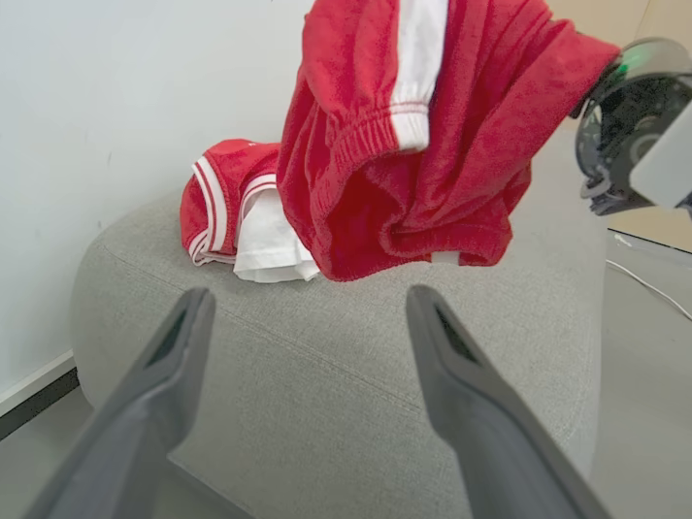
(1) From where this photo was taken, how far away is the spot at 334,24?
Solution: 20.3 cm
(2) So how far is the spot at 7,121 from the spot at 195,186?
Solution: 23.1 cm
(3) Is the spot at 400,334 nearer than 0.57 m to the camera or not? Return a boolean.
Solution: True
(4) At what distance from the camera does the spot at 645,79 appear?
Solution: 18.4 cm
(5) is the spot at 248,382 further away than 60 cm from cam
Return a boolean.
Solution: False
